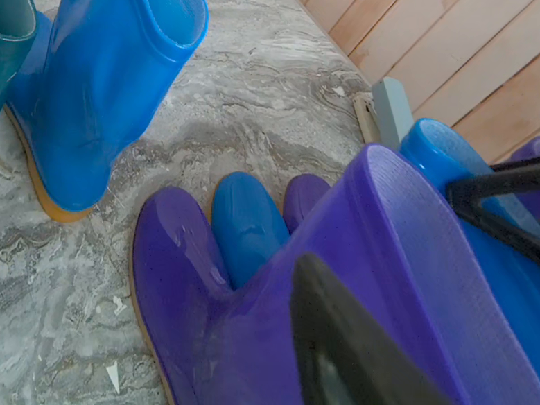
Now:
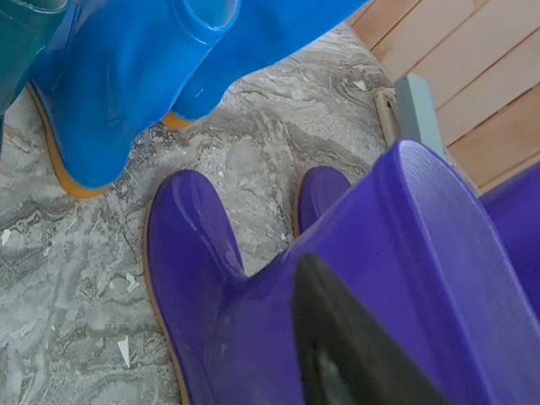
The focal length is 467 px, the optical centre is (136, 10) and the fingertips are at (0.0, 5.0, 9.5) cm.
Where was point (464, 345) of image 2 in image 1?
[436, 345]
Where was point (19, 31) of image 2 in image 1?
out of view
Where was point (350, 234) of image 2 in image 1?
[326, 240]
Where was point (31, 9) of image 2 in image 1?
out of view
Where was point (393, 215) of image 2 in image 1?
[363, 219]
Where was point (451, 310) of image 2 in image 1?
[422, 310]
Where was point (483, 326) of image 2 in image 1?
[454, 324]
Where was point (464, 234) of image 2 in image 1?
[433, 234]
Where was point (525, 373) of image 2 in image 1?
[497, 368]
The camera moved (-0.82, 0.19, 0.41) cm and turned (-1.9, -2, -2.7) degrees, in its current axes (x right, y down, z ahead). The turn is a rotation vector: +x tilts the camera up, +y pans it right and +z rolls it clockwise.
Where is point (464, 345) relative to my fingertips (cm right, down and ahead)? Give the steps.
In image 1: (436, 345)
Lens distortion: small
Corrected for the turn = (436, 345) rotated by (1.9, 2, 2.7) degrees = (436, 343)
Disparity in x = 436 − 464 = -28 px
Pixels from centre = 436 − 136 = 300 px
Depth = (focal length × move right − pixels from centre × move ahead) / disparity = (467 × (-0.82) − 300 × 0.41) / (-28) = (-382.94 − 123) / (-28) = -505.94 / (-28) = 18.1 cm
Right of the camera ≈ 12.8 cm
Down from the camera ≈ 12.2 cm
From the fingertips = (right, down, depth) − fingertips = (12.8, 12.2, 18.1) − (0.0, 5.0, 9.5) = (12.8, 7.2, 8.6) cm
Between the fingers? no
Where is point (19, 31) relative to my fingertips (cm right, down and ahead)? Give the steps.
In image 1: out of view, so can't triangulate
Estimated depth ≈ 23.3 cm
Right of the camera = (x − centre x) × depth / focal length = (19 − 136) × 23.3 / 467 = -5.8 cm
Down from the camera = (y − centre y) × depth / focal length = (31 − 10) × 23.3 / 467 = 1.0 cm
From the fingertips = (right, down, depth) − fingertips = (-5.8, 1.0, 23.3) − (0.0, 5.0, 9.5) = (-5.8, -4.0, 13.8) cm
Between the fingers? no
